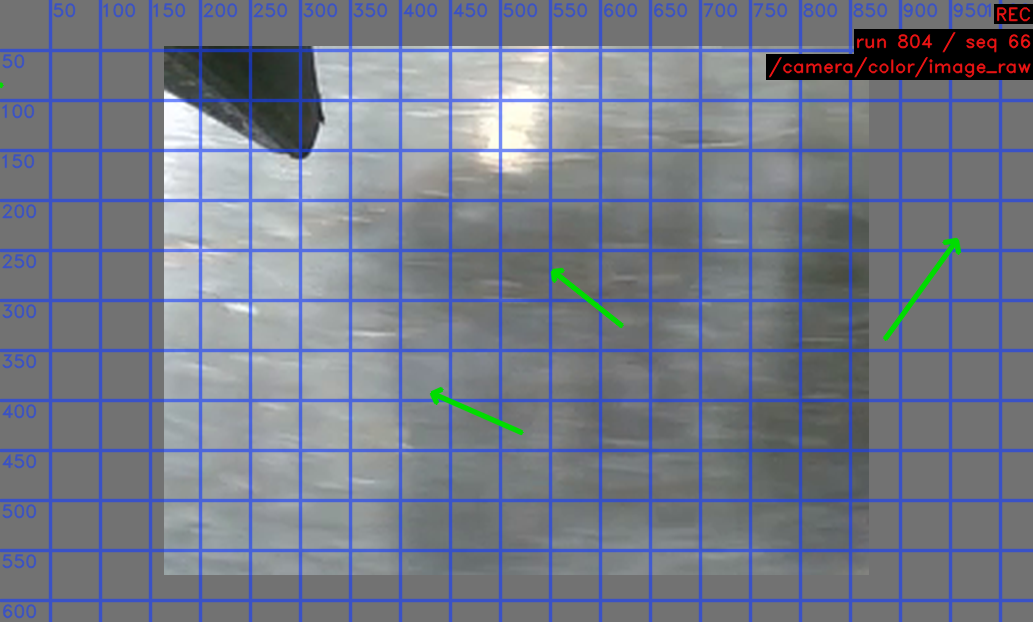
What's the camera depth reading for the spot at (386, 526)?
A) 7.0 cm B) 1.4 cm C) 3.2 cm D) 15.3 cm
D
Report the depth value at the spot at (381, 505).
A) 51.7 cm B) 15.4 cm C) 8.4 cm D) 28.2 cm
B
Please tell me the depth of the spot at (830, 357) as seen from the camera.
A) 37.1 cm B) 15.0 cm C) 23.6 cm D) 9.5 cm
B
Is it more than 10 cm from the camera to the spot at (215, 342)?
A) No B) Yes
B
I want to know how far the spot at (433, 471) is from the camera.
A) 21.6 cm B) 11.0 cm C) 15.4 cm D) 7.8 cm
C
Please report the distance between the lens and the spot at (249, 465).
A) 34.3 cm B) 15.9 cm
B
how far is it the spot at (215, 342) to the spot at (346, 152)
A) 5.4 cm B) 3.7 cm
B
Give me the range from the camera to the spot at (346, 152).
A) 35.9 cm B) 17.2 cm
B
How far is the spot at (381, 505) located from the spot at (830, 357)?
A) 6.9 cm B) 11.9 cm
A
